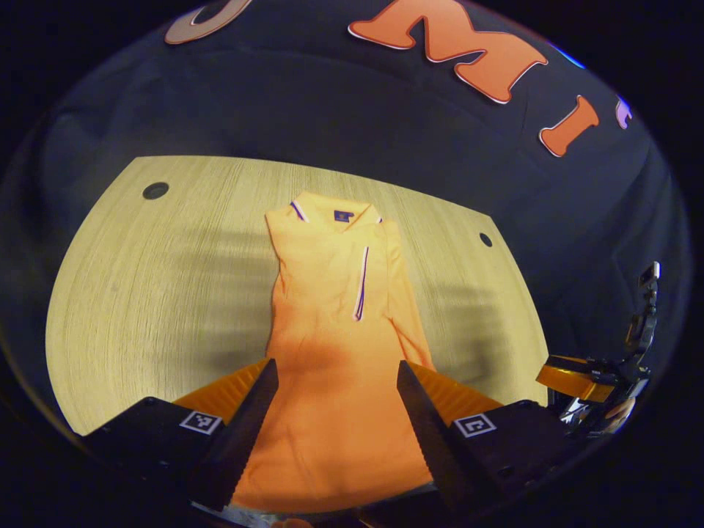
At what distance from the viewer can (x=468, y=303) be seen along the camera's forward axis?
443mm

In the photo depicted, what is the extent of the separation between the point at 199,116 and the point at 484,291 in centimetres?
80.2

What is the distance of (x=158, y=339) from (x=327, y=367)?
0.231 meters

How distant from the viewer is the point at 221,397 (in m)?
0.084

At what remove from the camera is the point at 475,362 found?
1.184 ft

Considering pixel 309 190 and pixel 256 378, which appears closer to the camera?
pixel 256 378

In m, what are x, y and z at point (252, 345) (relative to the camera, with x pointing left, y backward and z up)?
(0.125, -0.262, -0.118)

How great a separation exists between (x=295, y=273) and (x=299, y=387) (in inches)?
7.30

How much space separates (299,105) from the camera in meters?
0.373

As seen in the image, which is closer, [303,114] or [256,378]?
[256,378]

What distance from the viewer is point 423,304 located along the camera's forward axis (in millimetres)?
400

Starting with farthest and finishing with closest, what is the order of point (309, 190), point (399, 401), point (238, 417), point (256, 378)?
point (309, 190) > point (399, 401) > point (256, 378) > point (238, 417)

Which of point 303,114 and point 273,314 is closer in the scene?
point 273,314

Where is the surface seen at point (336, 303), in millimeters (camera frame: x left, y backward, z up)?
(23, -338, -65)

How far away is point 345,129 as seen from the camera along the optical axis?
17.36 inches

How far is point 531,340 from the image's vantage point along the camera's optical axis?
456 millimetres

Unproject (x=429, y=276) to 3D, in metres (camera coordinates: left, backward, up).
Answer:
(-0.155, -0.449, -0.027)

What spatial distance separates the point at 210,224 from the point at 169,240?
79 millimetres

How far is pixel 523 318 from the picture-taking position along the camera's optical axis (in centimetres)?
49.2

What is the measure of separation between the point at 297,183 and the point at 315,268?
243 millimetres

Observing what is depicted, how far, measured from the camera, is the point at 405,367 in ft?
0.446

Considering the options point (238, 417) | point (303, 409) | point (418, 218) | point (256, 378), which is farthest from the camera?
point (418, 218)

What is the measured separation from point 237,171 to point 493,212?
0.805m
